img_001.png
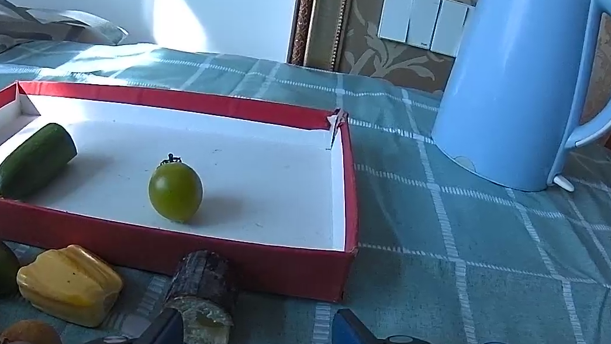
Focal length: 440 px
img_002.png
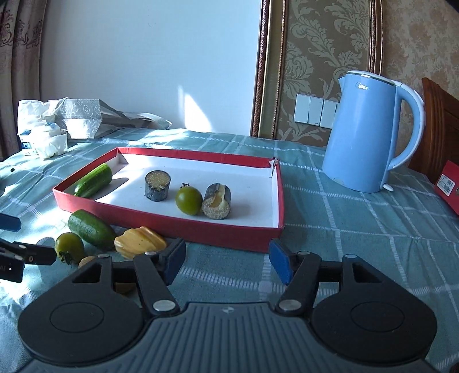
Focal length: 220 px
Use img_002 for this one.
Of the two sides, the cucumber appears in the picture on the left.
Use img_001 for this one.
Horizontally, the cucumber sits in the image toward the left.
